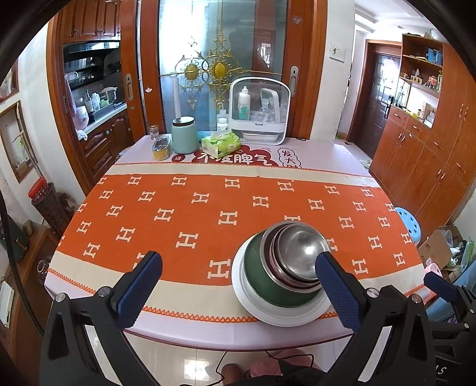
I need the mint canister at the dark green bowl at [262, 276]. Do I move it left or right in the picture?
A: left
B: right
B

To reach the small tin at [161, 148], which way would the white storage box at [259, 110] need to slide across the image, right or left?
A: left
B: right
A

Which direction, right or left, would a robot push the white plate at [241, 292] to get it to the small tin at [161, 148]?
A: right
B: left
B

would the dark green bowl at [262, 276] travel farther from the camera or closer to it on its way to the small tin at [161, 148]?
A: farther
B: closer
A

